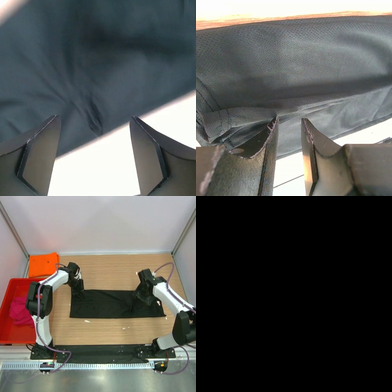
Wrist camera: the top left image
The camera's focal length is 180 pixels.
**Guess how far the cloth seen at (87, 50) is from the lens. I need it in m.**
approx. 0.197 m

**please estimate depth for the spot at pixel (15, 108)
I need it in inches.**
approx. 9.9 in

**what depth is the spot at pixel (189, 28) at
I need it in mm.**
approx. 176 mm

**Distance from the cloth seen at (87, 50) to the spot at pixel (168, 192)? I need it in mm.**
approx. 160 mm

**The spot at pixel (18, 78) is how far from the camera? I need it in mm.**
approx. 229 mm

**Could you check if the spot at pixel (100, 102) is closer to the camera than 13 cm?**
no

